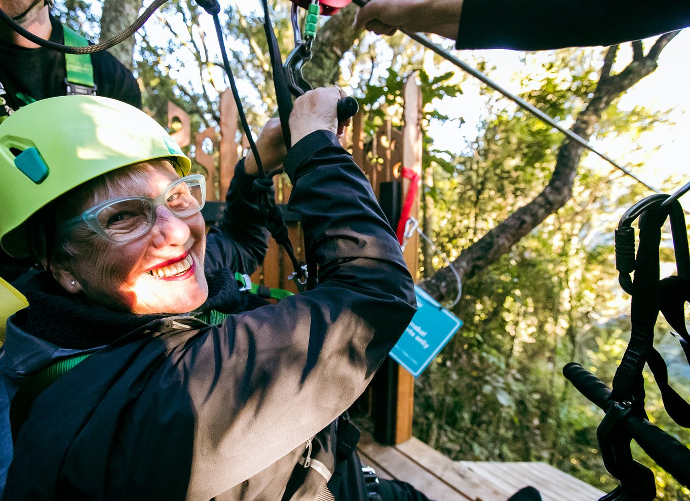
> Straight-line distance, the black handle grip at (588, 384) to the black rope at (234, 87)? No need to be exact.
approx. 626 mm
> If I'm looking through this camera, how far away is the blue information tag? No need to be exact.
approx. 1108 mm
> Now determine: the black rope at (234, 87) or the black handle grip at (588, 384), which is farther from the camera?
the black rope
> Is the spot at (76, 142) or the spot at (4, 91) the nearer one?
the spot at (76, 142)
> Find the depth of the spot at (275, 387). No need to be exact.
approx. 509 mm
